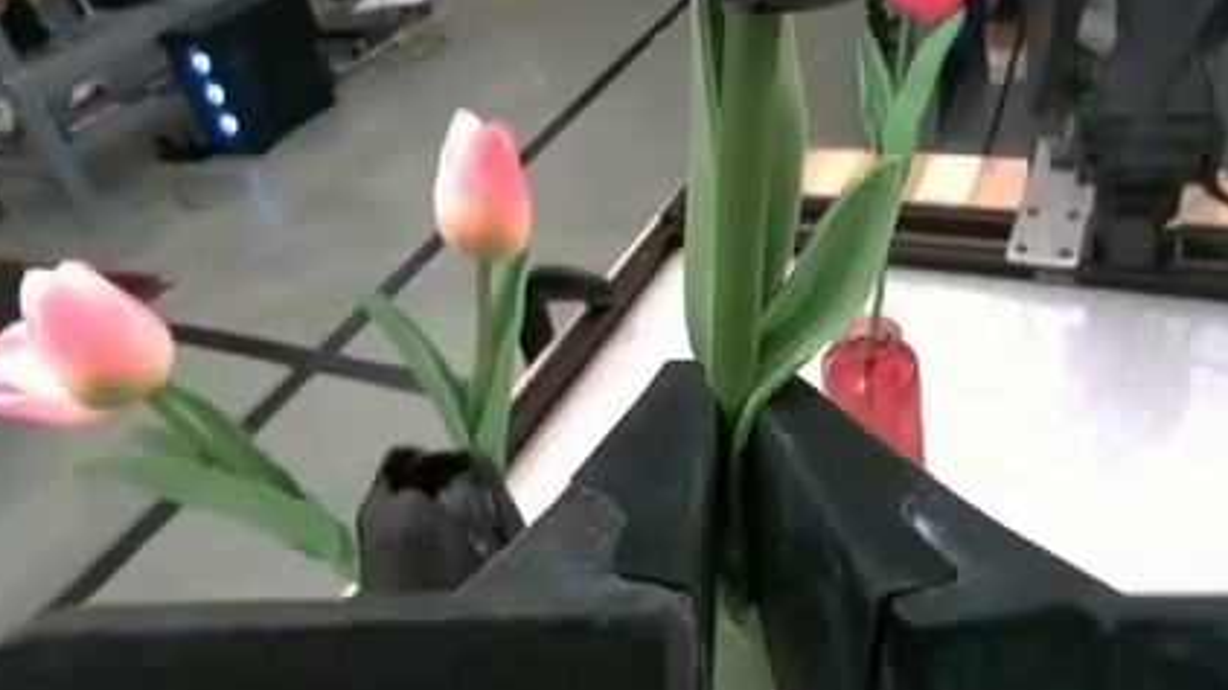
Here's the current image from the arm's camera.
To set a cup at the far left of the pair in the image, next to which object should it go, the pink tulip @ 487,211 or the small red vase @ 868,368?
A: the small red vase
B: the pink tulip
B
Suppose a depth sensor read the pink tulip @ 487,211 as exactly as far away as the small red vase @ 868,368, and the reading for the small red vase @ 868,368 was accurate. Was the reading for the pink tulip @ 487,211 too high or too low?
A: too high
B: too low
A
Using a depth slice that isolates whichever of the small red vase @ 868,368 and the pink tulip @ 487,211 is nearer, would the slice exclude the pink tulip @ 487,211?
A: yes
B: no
B
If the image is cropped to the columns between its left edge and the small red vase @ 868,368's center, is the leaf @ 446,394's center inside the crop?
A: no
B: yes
B
